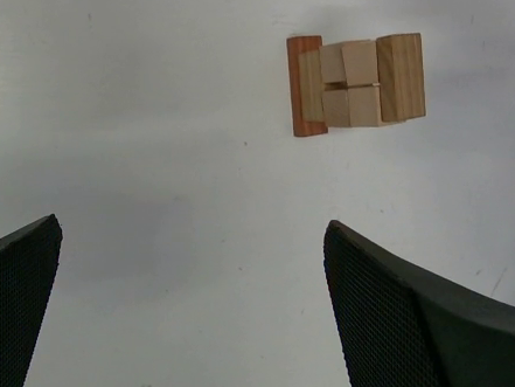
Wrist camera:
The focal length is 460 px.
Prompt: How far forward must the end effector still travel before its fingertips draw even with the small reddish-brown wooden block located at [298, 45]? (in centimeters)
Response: 26.1cm

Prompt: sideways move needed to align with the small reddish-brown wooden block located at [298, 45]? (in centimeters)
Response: right 8.3cm

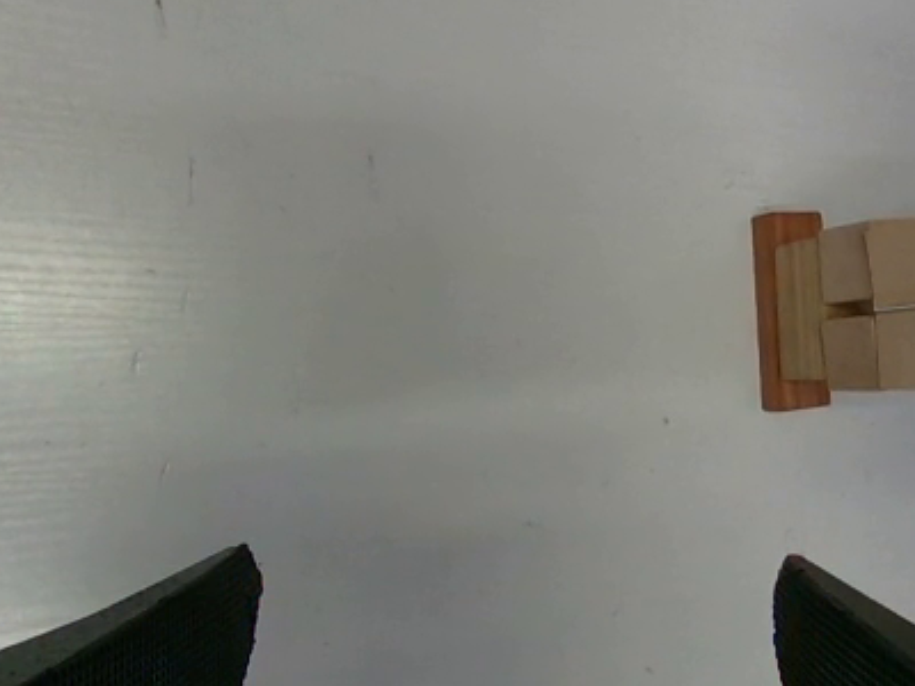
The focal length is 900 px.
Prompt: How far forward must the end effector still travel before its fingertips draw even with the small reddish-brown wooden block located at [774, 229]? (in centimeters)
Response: 25.2cm

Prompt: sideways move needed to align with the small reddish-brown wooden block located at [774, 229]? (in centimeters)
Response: right 10.4cm

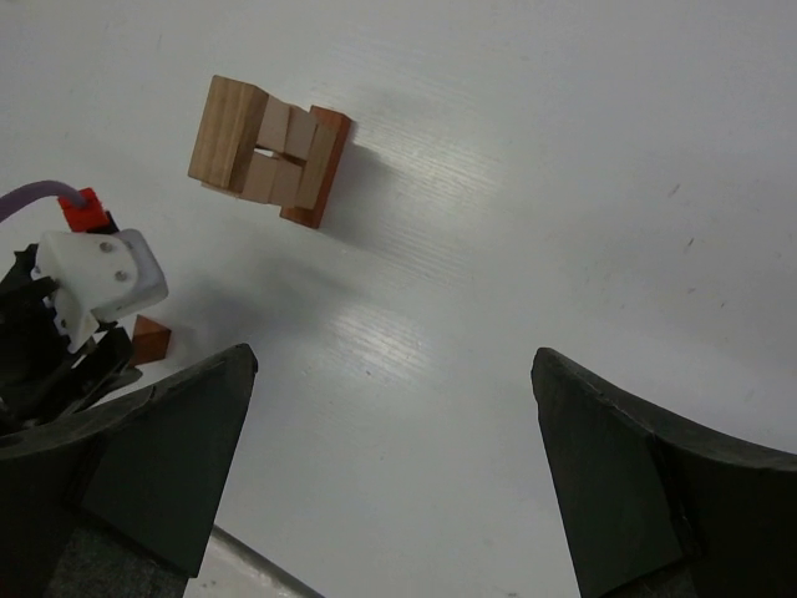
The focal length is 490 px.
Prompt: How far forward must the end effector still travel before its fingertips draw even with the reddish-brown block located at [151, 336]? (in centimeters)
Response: 16.5cm

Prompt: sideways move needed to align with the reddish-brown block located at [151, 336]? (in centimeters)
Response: left 22.4cm

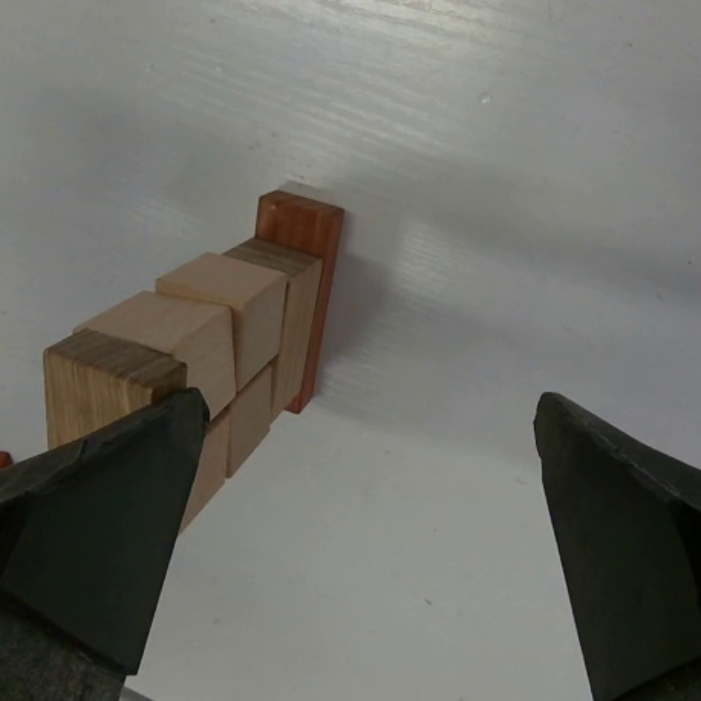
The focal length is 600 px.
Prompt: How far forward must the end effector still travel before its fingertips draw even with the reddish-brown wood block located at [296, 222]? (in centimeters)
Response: 9.2cm

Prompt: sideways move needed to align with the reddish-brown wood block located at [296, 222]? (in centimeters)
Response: left 3.0cm

